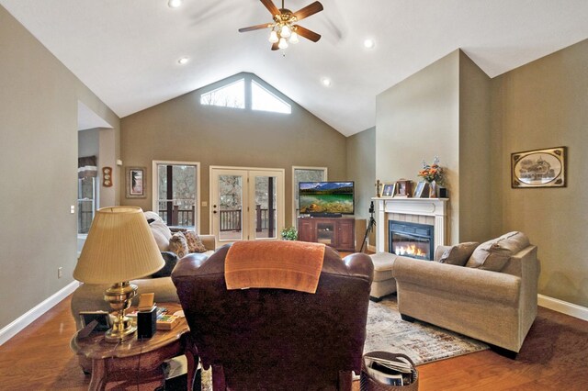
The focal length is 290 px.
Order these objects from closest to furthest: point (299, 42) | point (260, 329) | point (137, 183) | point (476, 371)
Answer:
1. point (260, 329)
2. point (476, 371)
3. point (299, 42)
4. point (137, 183)

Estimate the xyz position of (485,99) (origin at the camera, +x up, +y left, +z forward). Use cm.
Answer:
(136, -272, 405)

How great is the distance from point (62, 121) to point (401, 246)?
522 cm

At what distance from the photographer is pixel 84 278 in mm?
1242

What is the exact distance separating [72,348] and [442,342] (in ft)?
8.79

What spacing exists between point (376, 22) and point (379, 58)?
70 centimetres

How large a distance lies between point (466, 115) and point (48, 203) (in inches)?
209

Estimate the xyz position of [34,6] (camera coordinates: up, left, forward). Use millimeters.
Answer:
(1764, 2426, 2668)

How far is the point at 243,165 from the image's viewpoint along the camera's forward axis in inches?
275

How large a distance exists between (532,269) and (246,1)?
188 inches

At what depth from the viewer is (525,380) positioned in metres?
2.04

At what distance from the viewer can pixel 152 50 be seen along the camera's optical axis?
413 centimetres

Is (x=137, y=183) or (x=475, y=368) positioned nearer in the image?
(x=475, y=368)

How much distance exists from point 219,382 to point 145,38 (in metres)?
4.16

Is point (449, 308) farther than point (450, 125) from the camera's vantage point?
No

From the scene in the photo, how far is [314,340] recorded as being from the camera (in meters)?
1.22

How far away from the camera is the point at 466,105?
12.8 ft

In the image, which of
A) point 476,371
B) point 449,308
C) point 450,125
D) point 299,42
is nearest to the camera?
point 476,371

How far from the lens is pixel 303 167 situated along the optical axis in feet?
24.6

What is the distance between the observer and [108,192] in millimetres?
5652

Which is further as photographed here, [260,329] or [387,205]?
[387,205]

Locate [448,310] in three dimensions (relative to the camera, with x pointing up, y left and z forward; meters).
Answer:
(-1.04, -1.40, 2.57)

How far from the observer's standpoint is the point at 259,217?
7188 mm
